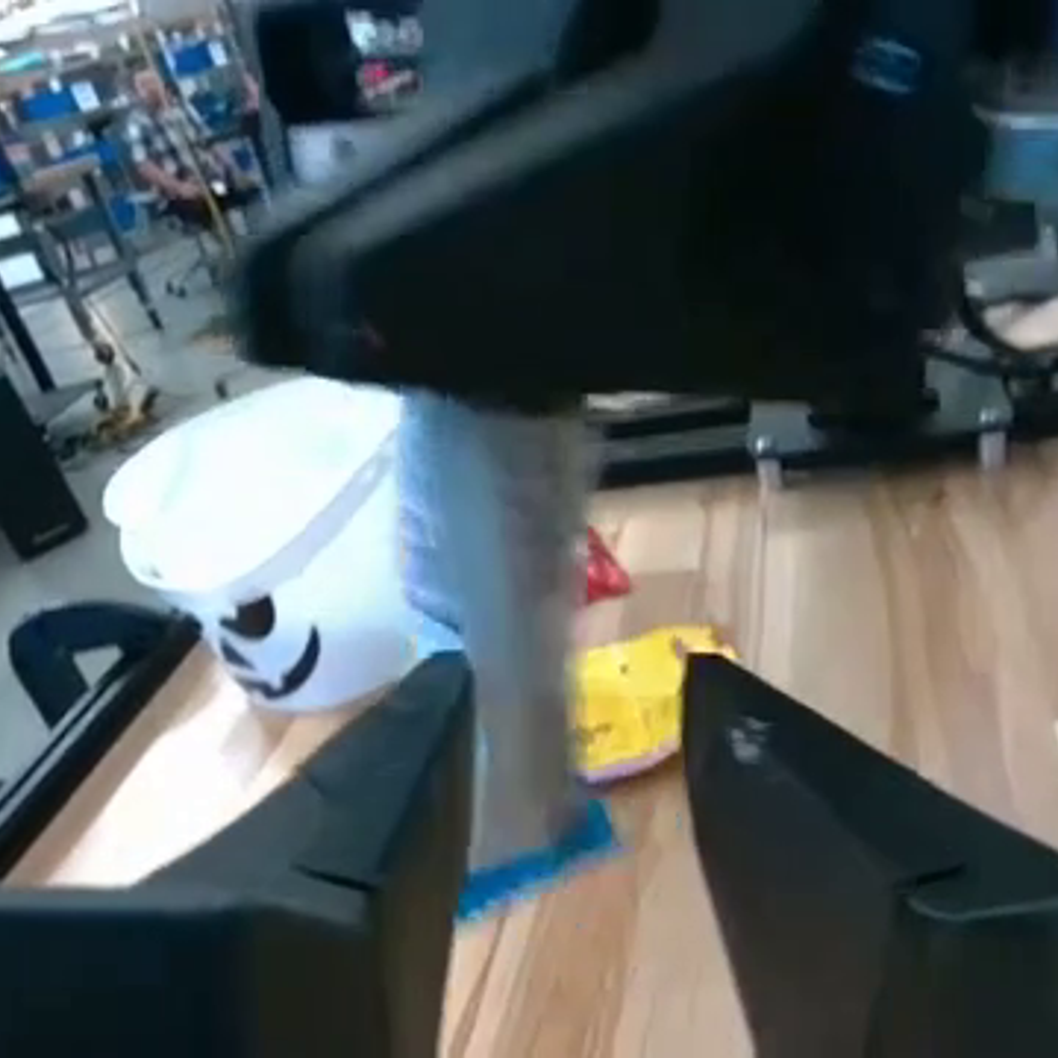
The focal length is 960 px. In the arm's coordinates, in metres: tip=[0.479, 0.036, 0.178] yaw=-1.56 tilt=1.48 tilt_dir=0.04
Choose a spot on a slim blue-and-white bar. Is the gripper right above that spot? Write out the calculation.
Slim blue-and-white bar: pixel (504, 589)
Going straight down, the gripper lands at: (588, 703)
Offset right in the image ≈ -0.007 m
Offset up in the image ≈ 0.007 m
Image right, in the arm's axes = (cos(yaw), sin(yaw)) = (cos(-1.56), sin(-1.56)) = (0.011, -1.000)
Image up, in the arm's axes = (-sin(yaw), cos(yaw)) = (1.000, 0.011)
Move = offset right × image right + offset up × image up = -0.007 × (0.011, -1.000) + 0.007 × (1.000, 0.011) = (0.007, 0.007) m
Target = tip + move = (0.479, 0.036) + (0.007, 0.007) = (0.486, 0.043) m
Length of the move = √(0.007² + 0.007²) = 0.010 m
Lined up (within 0.02 m)? 0.010 < 0.02, so yes
